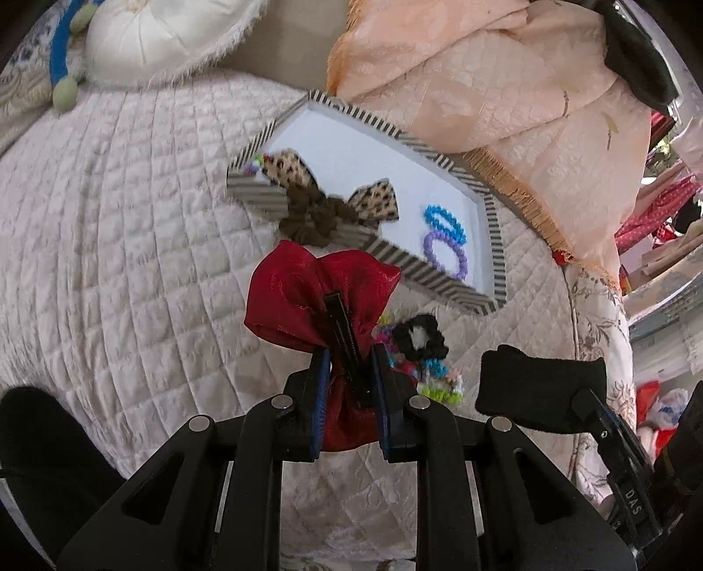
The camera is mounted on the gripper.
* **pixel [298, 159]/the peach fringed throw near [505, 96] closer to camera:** pixel [298, 159]
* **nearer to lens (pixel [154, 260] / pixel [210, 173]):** pixel [154, 260]
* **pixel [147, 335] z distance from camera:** 16.0 centimetres
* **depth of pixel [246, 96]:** 32.7 centimetres
